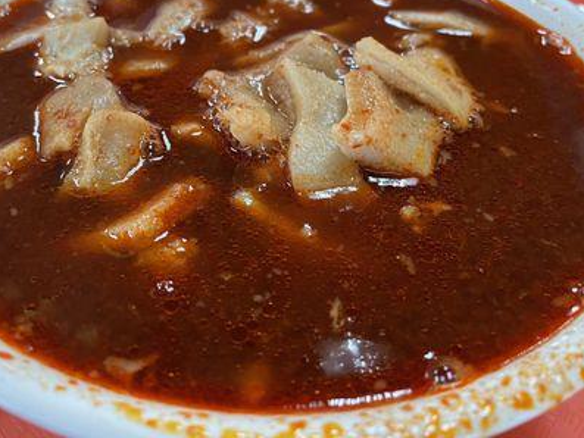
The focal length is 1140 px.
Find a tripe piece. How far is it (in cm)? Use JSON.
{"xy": [422, 78], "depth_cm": 35.3}
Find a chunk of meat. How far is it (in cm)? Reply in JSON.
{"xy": [317, 134], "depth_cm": 33.8}
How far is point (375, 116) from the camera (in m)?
0.334
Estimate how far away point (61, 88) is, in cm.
36.3
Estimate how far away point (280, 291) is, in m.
0.306
